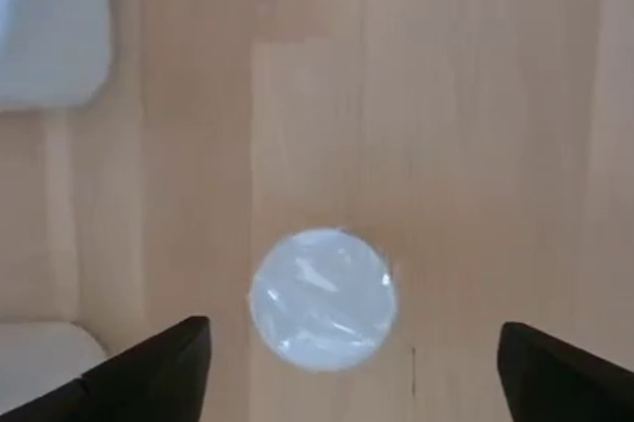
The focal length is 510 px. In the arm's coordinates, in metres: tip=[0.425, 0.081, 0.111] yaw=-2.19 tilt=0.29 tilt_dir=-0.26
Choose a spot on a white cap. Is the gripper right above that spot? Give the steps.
White cap: pixel (321, 301)
Going straight down, the gripper lands at: (359, 307)
Gap right in the image ≈ -0.011 m
Gap up in the image ≈ 0.002 m
Image right, in the arm's axes = (cos(yaw), sin(yaw)) = (cos(-2.19), sin(-2.19)) = (-0.580, -0.814)
Image up, in the arm's axes = (-sin(yaw), cos(yaw)) = (0.814, -0.580)
Move = gap right * image right + gap up * image up = -0.011 * (-0.580, -0.814) + 0.002 * (0.814, -0.580) = (0.008, 0.008) m
New position = tip + move = (0.425, 0.081) + (0.008, 0.008) = (0.433, 0.089) m
Distance to move = sqrt(0.008^2 + 0.008^2) = 0.011 m
Lined up (within 0.02 m)? 0.011 < 0.02, so yes
